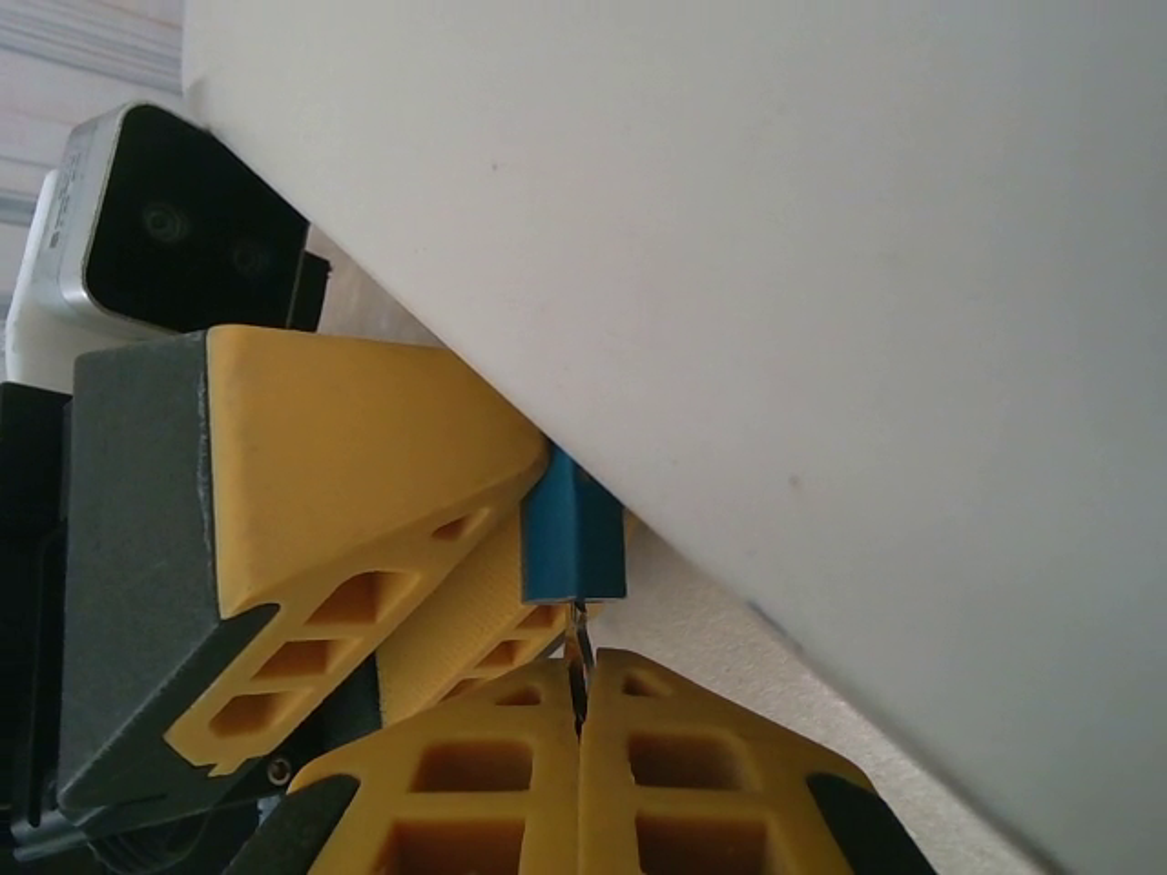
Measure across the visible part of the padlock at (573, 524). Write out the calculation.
Real size: about 1.4 cm
Endpoints: (522, 524), (624, 524)
Size in the image = 624 - 522 = 102 px
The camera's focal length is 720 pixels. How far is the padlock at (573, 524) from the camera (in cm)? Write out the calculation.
Distance from the camera = focal length * real size / size in the image = 720 * 1.4 / 102 = 9.9 cm
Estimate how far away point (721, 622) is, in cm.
14.4
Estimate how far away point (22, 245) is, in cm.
50.9
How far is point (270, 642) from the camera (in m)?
0.080
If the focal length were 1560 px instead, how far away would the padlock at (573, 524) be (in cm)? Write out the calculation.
Distance from the camera = focal length * real size / size in the image = 1560 * 1.4 / 102 = 21.4 cm
